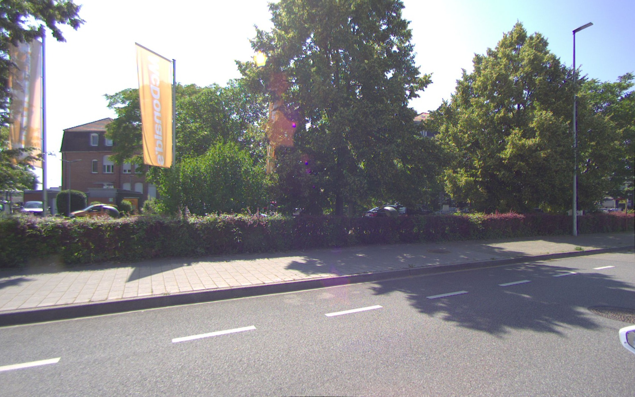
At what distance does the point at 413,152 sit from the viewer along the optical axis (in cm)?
1170

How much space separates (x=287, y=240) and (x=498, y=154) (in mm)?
12476

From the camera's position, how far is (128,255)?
7478 millimetres

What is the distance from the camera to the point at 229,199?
479 inches

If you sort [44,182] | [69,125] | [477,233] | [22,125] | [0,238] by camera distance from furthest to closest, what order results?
[69,125]
[477,233]
[44,182]
[22,125]
[0,238]

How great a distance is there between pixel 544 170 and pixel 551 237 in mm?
3221

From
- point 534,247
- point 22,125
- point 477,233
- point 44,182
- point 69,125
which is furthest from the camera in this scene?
point 69,125

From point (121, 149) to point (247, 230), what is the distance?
34901mm

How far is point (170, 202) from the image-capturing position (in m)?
9.68

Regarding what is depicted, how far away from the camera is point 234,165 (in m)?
10.4

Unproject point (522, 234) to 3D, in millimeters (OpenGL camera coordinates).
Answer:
(9305, -1458, -14956)

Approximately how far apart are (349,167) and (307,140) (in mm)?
2186

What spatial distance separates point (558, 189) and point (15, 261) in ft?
72.3

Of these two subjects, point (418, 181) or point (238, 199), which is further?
point (418, 181)

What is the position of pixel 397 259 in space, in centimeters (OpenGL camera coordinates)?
(196, -141, -820)

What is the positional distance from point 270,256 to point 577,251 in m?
10.3

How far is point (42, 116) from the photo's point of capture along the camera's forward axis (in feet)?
31.9

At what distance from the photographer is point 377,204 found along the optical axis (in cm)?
1648

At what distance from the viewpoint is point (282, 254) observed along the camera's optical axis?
8.60 m

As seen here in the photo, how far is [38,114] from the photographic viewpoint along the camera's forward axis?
376 inches

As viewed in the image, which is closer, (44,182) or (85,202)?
(44,182)

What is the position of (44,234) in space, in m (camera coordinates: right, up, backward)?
(-5.67, -0.67, -6.71)

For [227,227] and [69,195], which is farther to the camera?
[69,195]
